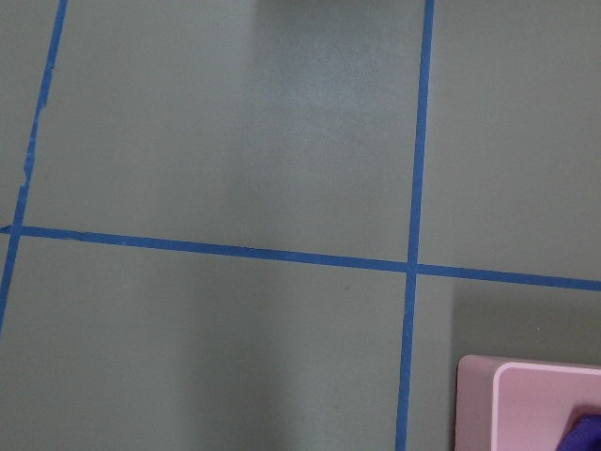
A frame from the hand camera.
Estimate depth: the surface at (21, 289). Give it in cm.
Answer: 43.1 centimeters.
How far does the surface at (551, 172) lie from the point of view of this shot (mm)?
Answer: 447 millimeters.
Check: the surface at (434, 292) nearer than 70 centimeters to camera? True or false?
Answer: True.
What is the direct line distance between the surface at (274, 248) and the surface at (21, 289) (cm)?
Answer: 25.6 centimeters.
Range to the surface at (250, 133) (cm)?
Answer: 45.3 centimeters.
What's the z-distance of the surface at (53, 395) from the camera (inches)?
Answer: 16.4 inches.
